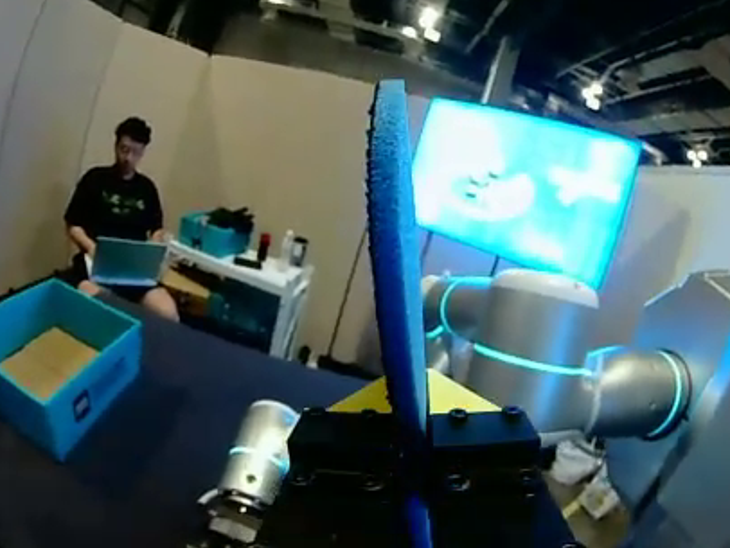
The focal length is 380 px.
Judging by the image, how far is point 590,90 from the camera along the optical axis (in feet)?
15.457

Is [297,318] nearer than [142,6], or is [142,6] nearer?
[297,318]

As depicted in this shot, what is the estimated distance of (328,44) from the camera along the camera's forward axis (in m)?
5.571

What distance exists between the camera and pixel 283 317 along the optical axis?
6.441ft

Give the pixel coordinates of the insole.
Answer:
[394,272]

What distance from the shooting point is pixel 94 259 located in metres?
1.337

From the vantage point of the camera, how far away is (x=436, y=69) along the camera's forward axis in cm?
546.0

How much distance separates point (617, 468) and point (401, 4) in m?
5.768

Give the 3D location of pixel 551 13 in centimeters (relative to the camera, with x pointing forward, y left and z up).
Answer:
(351.5, -226.6, 324.6)

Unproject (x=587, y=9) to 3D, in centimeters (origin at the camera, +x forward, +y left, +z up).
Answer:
(315.7, -260.0, 313.9)

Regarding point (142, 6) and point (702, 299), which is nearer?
point (702, 299)

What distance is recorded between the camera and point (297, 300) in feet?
6.928

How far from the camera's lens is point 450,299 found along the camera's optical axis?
1.867 ft

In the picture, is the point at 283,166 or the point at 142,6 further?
the point at 142,6

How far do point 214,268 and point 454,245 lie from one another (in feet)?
4.451

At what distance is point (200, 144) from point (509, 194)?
2.178m

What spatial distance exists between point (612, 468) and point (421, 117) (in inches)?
82.57

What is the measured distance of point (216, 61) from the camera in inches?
94.77
